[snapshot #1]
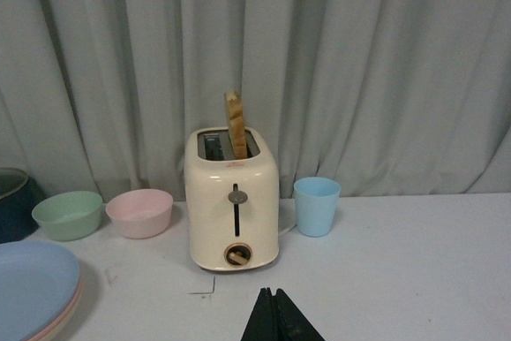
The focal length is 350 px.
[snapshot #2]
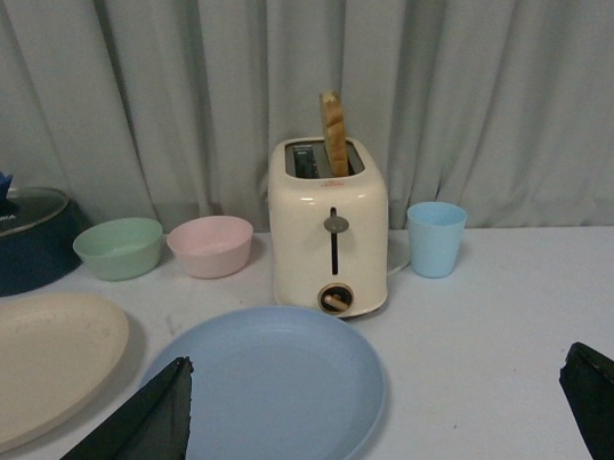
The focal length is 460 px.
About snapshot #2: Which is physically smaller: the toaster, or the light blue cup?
the light blue cup
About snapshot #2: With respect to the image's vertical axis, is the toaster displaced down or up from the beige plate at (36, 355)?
up
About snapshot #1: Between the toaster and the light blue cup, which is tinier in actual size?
the light blue cup
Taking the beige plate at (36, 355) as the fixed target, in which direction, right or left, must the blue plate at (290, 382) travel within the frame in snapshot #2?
left
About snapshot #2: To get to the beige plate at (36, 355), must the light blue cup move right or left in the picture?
left
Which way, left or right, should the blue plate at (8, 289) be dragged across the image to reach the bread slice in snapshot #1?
right
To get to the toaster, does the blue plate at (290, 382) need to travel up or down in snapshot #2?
up
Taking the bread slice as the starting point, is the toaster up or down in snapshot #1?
down
